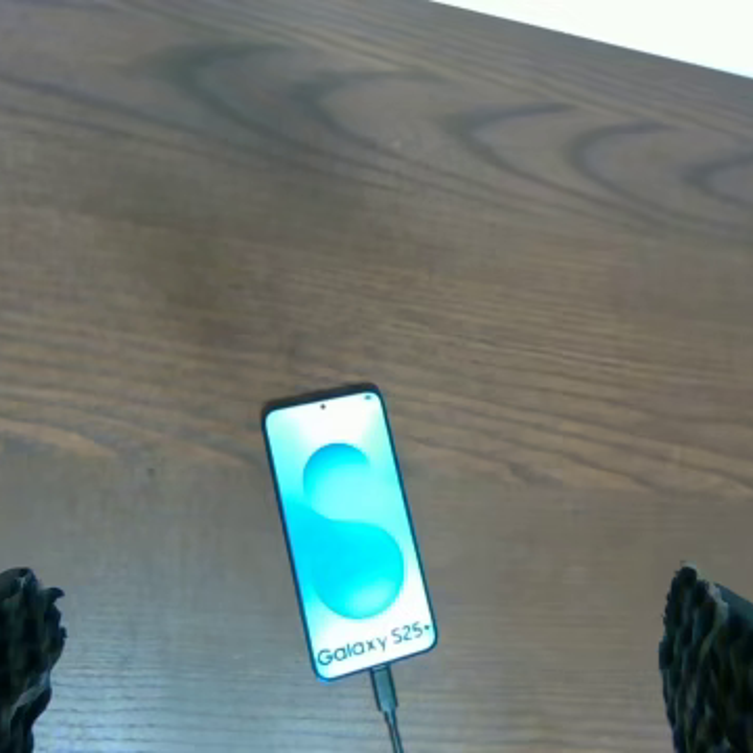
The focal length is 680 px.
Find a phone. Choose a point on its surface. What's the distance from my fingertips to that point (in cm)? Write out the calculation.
Where the fingertips would meet: at (360, 617), depth ~ 9.5 cm
Phone: at (369, 620), depth ~ 38.9 cm
Forward = object depth - fingertip depth = 38.9 - 9.5 = 29.4 cm
Right of the fingertips ~ 0.2 cm
Down from the fingertips ~ 10.5 cm
Straight-line distance = sqrt(forward**2 + right**2 + down**2) = sqrt(29.4**2 + 0.2**2 + 10.5**2) = 31.2 cm
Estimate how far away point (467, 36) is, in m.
0.50
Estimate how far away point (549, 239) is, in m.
0.48
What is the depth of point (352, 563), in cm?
39.3
